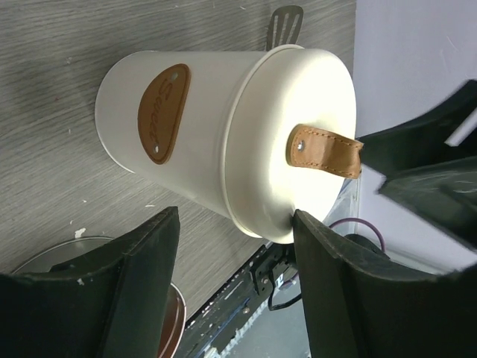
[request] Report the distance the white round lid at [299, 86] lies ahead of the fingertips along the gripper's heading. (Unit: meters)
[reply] 0.024 meters
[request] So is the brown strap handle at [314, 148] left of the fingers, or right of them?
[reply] right
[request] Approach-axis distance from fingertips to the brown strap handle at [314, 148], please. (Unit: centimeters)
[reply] 1.1 centimeters
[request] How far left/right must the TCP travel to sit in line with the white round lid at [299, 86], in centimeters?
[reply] 2.7 centimeters to the right
